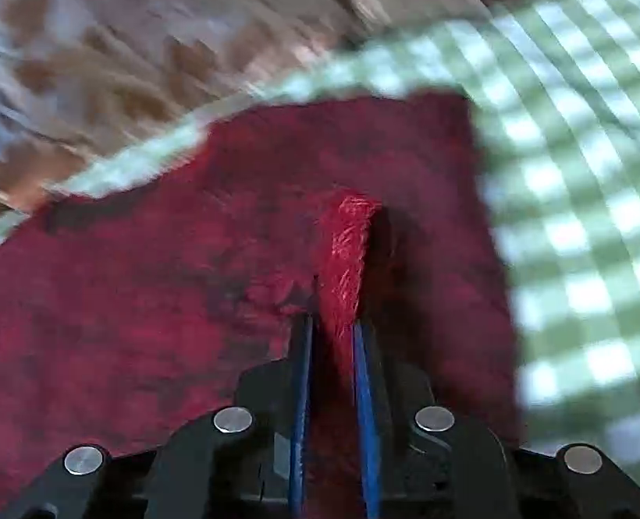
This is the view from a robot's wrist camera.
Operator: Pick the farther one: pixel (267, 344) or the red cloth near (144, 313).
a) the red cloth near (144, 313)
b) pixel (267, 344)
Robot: a) the red cloth near (144, 313)
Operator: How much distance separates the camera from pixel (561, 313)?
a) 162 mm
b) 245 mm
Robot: a) 162 mm
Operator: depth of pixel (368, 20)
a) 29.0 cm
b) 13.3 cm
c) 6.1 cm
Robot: a) 29.0 cm
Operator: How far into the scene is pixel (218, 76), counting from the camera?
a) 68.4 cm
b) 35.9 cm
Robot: b) 35.9 cm
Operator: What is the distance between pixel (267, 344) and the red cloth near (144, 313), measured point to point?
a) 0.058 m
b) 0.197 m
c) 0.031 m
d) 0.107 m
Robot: a) 0.058 m
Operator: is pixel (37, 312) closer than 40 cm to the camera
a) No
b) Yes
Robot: b) Yes
